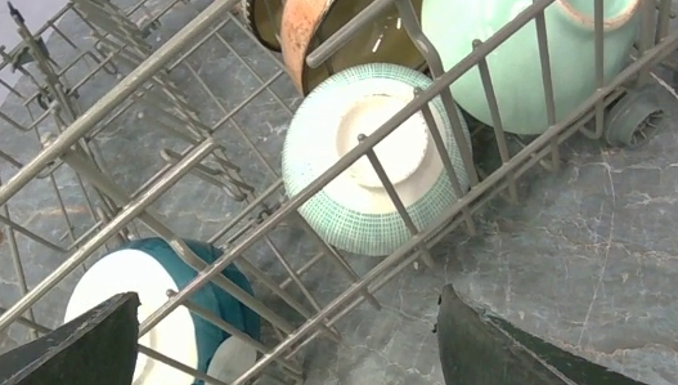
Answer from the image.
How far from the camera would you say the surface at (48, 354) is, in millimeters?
It's roughly 91 millimeters from the lens.

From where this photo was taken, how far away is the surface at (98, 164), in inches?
22.1 inches, roughly.

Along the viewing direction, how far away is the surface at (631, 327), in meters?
Somewhere near 0.302 meters.

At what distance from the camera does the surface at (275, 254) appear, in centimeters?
The camera is 41.3 centimeters from the surface at (275, 254).

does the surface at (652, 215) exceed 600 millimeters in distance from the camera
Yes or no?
no

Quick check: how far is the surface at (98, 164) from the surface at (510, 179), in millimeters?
~419 millimeters

